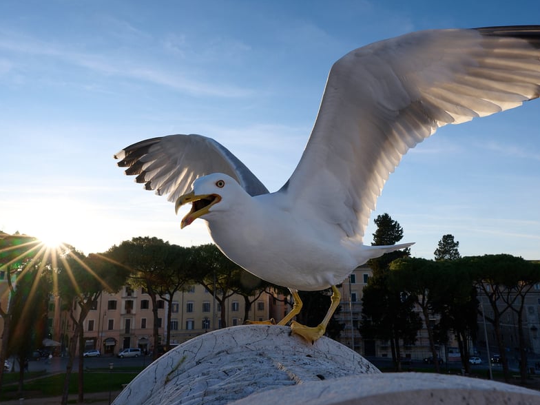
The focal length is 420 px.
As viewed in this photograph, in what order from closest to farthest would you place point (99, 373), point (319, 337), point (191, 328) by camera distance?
point (319, 337) < point (99, 373) < point (191, 328)

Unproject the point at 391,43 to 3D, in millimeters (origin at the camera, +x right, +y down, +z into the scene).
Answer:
(1146, -1505, 3964)

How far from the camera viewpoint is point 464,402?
99cm

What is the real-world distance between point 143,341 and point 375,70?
53768 mm

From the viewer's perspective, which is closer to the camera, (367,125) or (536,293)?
(367,125)

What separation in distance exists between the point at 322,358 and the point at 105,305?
53.9 m

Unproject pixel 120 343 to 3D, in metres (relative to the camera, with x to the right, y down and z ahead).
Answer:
(-18.28, 17.25, 51.36)

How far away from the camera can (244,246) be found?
3.68 m

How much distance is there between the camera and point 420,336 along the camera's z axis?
4699 cm

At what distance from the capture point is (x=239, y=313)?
5602cm

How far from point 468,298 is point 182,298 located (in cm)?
3575

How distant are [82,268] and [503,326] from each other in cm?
6069

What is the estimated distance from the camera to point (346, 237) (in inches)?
192

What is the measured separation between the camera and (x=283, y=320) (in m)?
4.60

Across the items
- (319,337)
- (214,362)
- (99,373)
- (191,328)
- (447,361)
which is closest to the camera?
(214,362)

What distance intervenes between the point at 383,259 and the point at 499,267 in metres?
14.1

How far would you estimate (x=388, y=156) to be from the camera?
4741 millimetres

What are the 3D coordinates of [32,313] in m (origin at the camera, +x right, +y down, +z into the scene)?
(-14.20, 6.65, 24.97)

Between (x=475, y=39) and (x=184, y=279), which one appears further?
(x=184, y=279)

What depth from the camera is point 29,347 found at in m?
24.1

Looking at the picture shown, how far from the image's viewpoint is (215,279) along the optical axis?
109 ft

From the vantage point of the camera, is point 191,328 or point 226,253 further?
point 191,328

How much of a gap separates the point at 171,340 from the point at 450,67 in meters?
53.2
